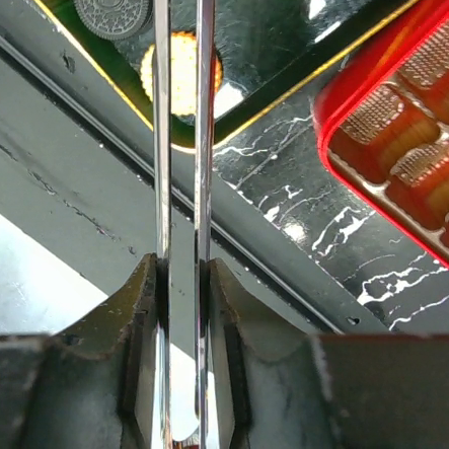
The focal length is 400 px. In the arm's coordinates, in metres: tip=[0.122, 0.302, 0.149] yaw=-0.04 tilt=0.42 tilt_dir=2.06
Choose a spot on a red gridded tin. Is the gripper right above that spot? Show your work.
Red gridded tin: pixel (423, 63)
Where the gripper would land: (233, 140)
Offset right in the image ≈ 0.103 m
Offset up in the image ≈ 0.053 m
Image right, in the arm's axes = (cos(yaw), sin(yaw)) = (cos(-0.04), sin(-0.04)) = (0.999, -0.040)
Image up, in the arm's axes = (-sin(yaw), cos(yaw)) = (0.040, 0.999)
Move = offset right × image right + offset up × image up = 0.103 × (0.999, -0.040) + 0.053 × (0.040, 0.999) = (0.105, 0.049) m
Target = tip + move = (0.122, 0.302) + (0.105, 0.049) = (0.227, 0.351) m
Length of the move = √(0.105² + 0.049²) = 0.116 m
Lined up (within 0.02 m)? 0.116 ≥ 0.02, so no
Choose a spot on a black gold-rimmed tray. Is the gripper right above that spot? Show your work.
Black gold-rimmed tray: pixel (288, 25)
Where the gripper would land: (233, 140)
Offset right in the image ≈ 0.029 m
Offset up in the image ≈ 0.071 m
Image right, in the arm's axes = (cos(yaw), sin(yaw)) = (cos(-0.04), sin(-0.04)) = (0.999, -0.040)
Image up, in the arm's axes = (-sin(yaw), cos(yaw)) = (0.040, 0.999)
Move = offset right × image right + offset up × image up = 0.029 × (0.999, -0.040) + 0.071 × (0.040, 0.999) = (0.032, 0.070) m
Target = tip + move = (0.122, 0.302) + (0.032, 0.070) = (0.154, 0.372) m
Length of the move = √(0.032² + 0.070²) = 0.077 m
Lined up (within 0.02 m)? 0.077 ≥ 0.02, so no
